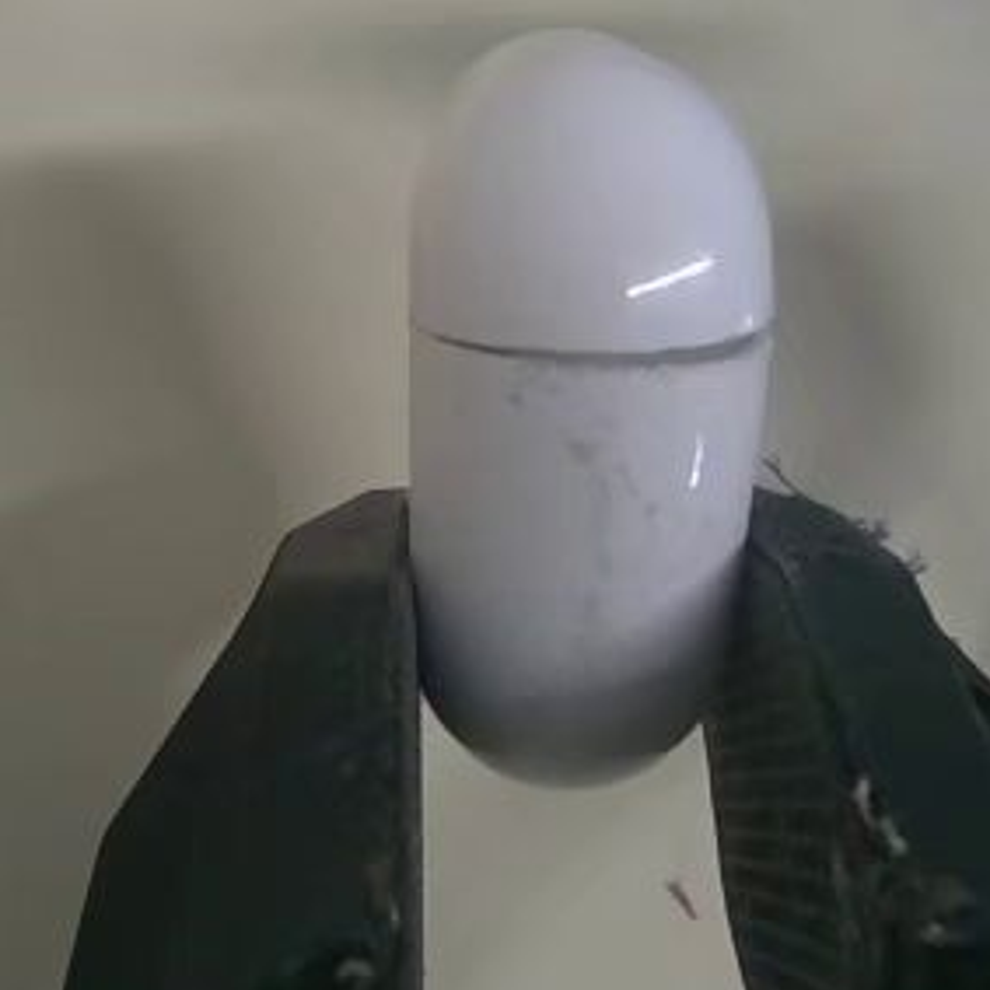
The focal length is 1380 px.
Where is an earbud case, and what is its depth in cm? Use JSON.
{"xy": [585, 400], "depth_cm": 7.4}
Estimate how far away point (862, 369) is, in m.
0.305
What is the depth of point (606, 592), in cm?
7.7
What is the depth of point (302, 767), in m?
0.066
